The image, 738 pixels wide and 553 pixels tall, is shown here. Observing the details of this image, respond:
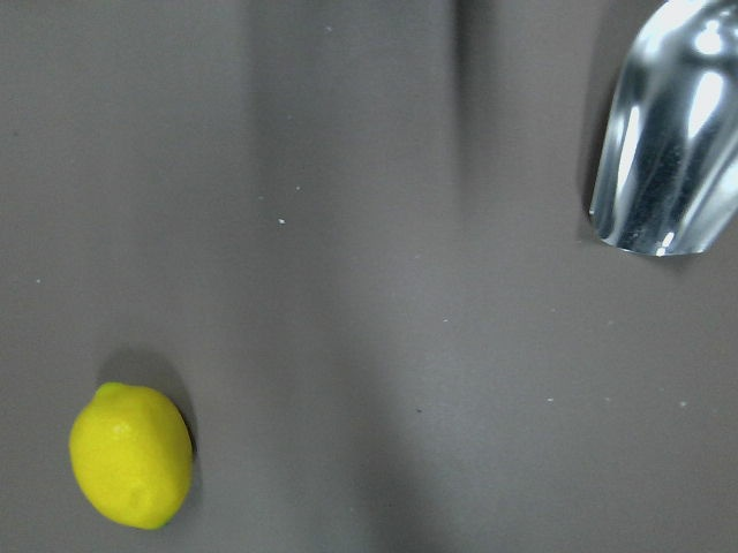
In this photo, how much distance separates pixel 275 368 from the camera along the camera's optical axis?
0.340m

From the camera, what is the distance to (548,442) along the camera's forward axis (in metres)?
0.336

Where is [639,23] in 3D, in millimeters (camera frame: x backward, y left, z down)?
(-302, -153, -143)

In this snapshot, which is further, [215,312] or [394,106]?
[215,312]

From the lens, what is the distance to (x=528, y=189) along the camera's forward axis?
12.47 inches

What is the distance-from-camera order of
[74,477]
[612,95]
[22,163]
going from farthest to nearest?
[74,477]
[22,163]
[612,95]

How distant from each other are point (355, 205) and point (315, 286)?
0.056 meters

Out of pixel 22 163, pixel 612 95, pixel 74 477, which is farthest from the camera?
pixel 74 477

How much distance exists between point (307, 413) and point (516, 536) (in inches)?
6.18

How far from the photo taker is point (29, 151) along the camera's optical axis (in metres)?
0.332

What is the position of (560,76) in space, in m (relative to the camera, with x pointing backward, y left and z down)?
(-0.308, -0.110, -0.115)

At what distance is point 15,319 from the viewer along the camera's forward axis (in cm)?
34.8

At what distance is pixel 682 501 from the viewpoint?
0.335m

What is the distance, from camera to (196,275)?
0.336 meters

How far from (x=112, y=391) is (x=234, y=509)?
114 mm

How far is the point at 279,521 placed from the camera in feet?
1.158

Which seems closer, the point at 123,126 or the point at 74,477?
the point at 123,126

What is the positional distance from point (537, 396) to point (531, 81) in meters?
0.190

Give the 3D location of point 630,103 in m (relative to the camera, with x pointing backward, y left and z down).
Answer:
(-0.297, -0.145, -0.096)

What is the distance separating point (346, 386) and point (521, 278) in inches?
5.05

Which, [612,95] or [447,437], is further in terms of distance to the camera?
[447,437]

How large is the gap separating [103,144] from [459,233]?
0.226m

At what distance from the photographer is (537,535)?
343 millimetres
